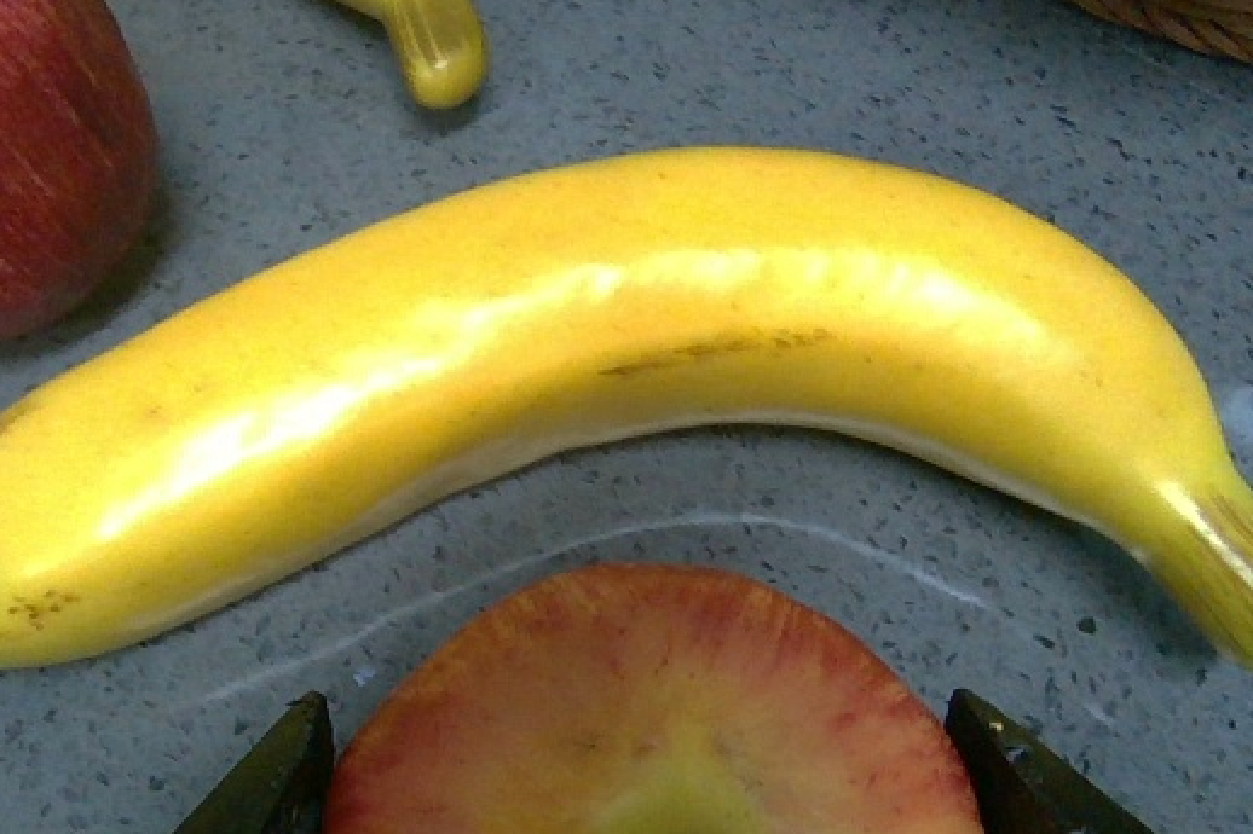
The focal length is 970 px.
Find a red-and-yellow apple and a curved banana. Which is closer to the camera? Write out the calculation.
Red-and-yellow apple: at (654, 832), depth: about 7.7 cm
Curved banana: at (509, 325), depth: about 12.9 cm
Depths: 7.7 < 12.9
Closer to the camera: red-and-yellow apple
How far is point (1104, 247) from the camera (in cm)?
17.8
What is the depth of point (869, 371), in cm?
13.4
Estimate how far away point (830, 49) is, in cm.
20.1
